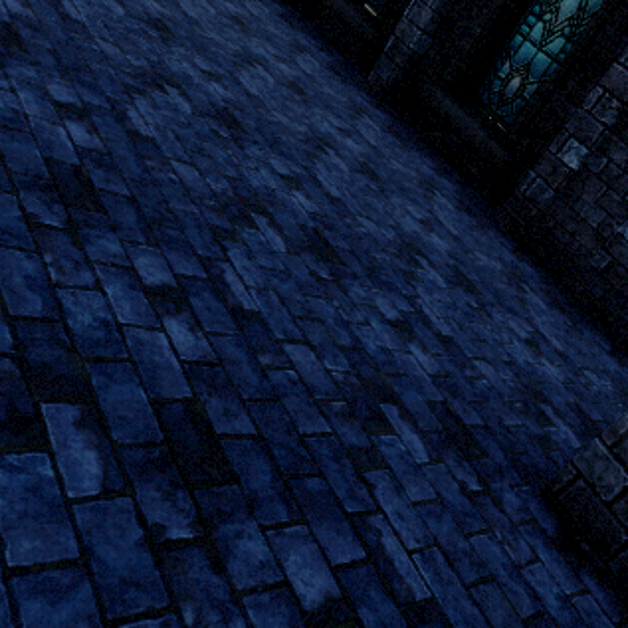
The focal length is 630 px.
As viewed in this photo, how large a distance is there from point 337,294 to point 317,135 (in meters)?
2.70

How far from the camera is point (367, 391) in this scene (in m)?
2.94

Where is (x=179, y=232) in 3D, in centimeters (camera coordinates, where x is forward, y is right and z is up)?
(319, -64, 37)

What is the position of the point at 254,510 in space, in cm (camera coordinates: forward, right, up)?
(200, -19, -64)

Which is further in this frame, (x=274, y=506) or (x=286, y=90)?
(x=286, y=90)

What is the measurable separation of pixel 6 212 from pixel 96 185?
1.96ft

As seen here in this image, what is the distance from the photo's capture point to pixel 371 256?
431cm

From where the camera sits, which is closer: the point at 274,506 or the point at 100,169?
the point at 274,506

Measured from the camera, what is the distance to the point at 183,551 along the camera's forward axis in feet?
5.72

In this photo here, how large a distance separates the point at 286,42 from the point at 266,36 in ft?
1.49

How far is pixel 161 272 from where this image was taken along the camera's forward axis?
2834mm

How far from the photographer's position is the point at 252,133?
16.2 feet

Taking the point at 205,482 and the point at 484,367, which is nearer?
the point at 205,482

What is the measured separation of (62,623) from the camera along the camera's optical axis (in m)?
1.43

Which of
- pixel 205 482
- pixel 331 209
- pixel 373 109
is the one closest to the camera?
pixel 205 482

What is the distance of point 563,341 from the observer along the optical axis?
5152 millimetres

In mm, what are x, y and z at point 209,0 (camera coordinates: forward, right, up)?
(7680, -1137, 3389)

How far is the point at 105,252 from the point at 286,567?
1.54 m

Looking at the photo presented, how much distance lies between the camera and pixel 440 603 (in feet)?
6.84

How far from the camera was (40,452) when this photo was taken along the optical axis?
178 cm

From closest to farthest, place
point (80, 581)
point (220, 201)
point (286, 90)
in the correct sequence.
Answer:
point (80, 581) < point (220, 201) < point (286, 90)

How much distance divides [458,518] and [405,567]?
0.48m

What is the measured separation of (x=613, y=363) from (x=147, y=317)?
14.5 ft
